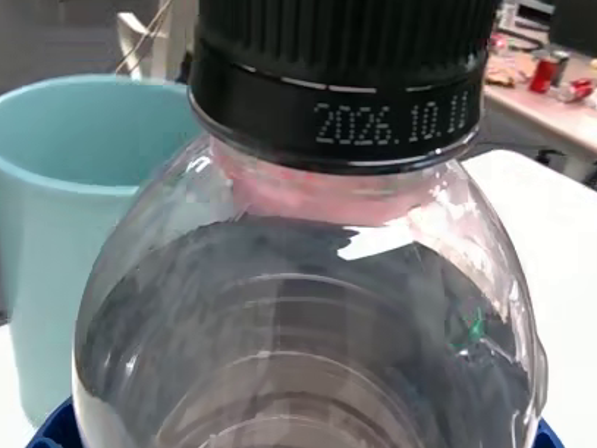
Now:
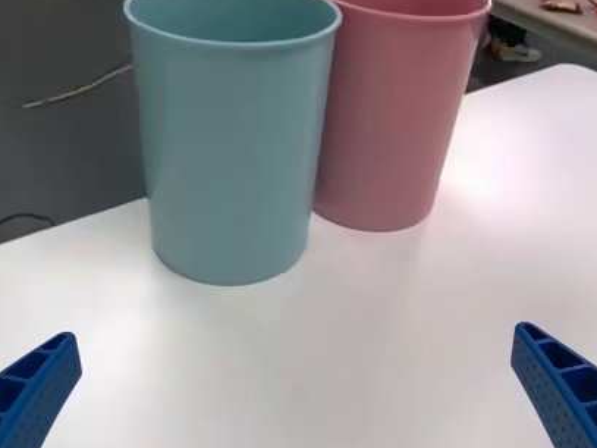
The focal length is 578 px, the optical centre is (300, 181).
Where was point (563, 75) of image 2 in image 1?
[498, 164]
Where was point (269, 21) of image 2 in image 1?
[170, 129]
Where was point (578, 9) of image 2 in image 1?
[511, 83]
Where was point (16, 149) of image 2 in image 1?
out of view
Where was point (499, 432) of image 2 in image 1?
out of view
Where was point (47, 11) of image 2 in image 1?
out of view
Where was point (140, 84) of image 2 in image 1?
out of view
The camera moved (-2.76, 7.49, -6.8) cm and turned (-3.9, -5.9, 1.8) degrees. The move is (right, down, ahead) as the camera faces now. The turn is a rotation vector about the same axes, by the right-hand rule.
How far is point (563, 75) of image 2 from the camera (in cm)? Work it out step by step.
Match in image 1: (498, 164)
Lens distortion: small
Corrected for the turn = (498, 164) rotated by (3.9, 5.9, -1.8) degrees = (567, 115)
Disparity in y = 115 - 75 = 40 px
Pixels from centre = 115 - 181 = -66 px
Depth = (focal length * move down - pixels from centre * move ahead) / disparity = (578 * 7.49 - (-66) * (-6.8)) / 40 = (4329.22 - 448.8) / 40 = 3880.42 / 40 = 97.0 cm
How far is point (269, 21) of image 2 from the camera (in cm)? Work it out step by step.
Match in image 1: (170, 129)
Lens distortion: small
Corrected for the turn = (170, 129) rotated by (3.9, 5.9, -1.8) degrees = (228, 93)
Disparity in y = 93 - 21 = 72 px
Pixels from centre = 93 - 181 = -88 px
Depth = (focal length * move down - pixels from centre * move ahead) / disparity = (578 * 7.49 - (-88) * (-6.8)) / 72 = (4329.22 - 598.4) / 72 = 3730.82 / 72 = 51.8 cm
